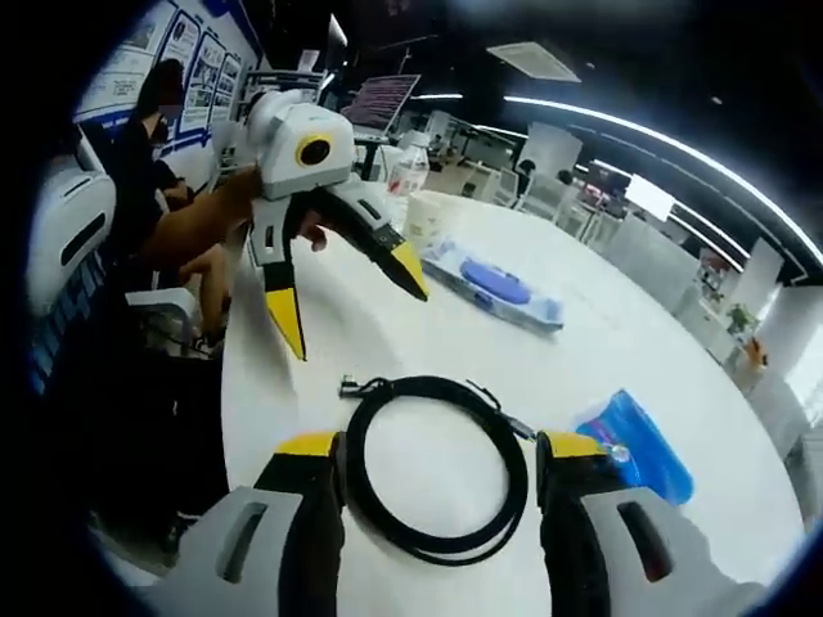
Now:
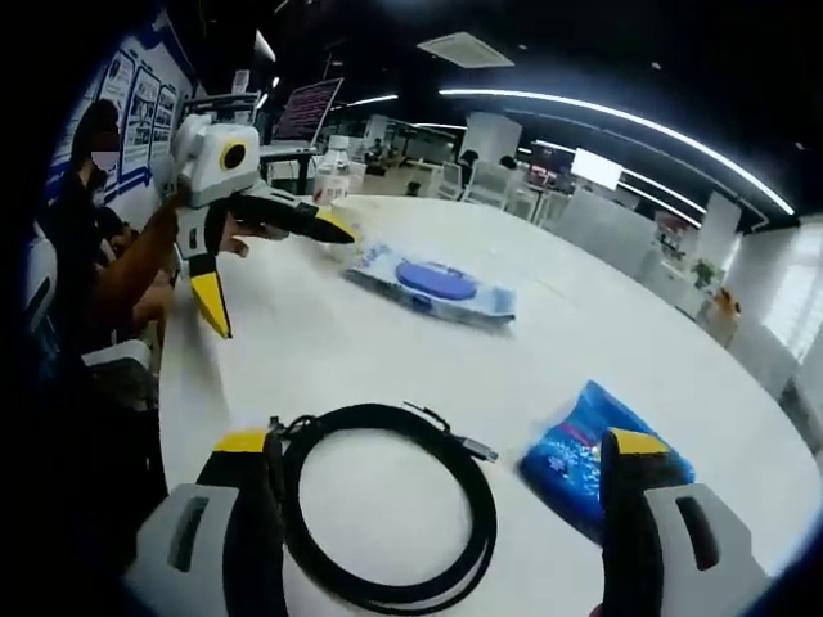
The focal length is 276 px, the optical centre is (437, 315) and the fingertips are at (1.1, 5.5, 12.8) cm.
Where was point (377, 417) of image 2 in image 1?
[440, 389]
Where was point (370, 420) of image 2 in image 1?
[434, 391]
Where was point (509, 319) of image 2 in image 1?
[558, 328]
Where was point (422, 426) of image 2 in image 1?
[477, 402]
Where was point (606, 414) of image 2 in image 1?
[631, 420]
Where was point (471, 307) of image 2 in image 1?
[526, 311]
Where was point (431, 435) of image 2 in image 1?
[484, 411]
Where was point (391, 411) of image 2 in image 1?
[453, 386]
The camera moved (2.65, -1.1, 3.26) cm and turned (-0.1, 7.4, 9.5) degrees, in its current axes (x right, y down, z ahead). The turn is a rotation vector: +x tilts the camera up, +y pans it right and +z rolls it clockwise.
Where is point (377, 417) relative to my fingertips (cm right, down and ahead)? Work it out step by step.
In image 1: (440, 389)
Lens distortion: too large to triangulate
Depth ≈ 17.0 cm
Right of the camera ≈ -4.0 cm
Down from the camera ≈ 6.7 cm
Offset = (right, down, depth) - fingertips = (-4.0, 6.7, 17.0) - (1.1, 5.5, 12.8) = (-5.1, 1.2, 4.2) cm
Between the fingers? no
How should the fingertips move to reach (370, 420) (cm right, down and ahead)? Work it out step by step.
In image 1: (434, 391)
Lens distortion: too large to triangulate
Depth ≈ 16.8 cm
Right of the camera ≈ -4.4 cm
Down from the camera ≈ 6.9 cm
Offset = (right, down, depth) - fingertips = (-4.4, 6.9, 16.8) - (1.1, 5.5, 12.8) = (-5.5, 1.4, 4.0) cm
Between the fingers? no
